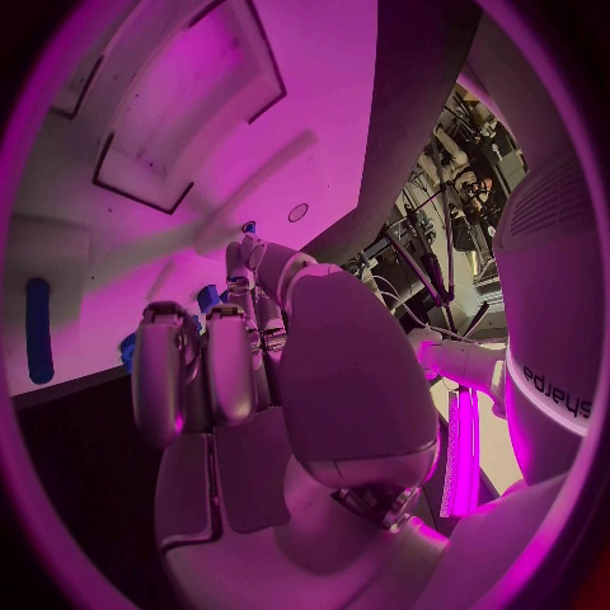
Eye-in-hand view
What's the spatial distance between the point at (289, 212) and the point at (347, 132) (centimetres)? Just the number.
7.6
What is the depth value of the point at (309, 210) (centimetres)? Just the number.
17.0
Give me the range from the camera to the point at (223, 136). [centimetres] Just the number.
5.1
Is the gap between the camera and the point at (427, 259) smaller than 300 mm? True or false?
False
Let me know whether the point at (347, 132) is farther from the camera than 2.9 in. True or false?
True
